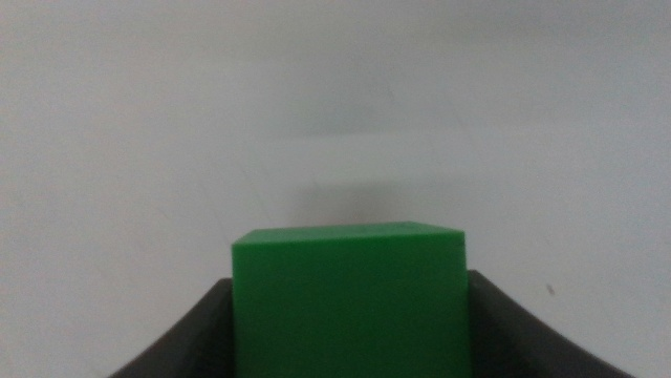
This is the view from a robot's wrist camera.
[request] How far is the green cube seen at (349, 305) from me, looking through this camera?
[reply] 12.1 centimeters
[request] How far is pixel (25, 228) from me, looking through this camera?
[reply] 24.8 centimeters
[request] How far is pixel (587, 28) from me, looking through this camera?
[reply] 30.6 centimeters
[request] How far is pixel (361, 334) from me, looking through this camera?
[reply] 12.0 centimeters
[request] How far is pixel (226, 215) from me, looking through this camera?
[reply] 26.3 centimeters
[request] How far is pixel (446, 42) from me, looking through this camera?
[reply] 29.5 centimeters
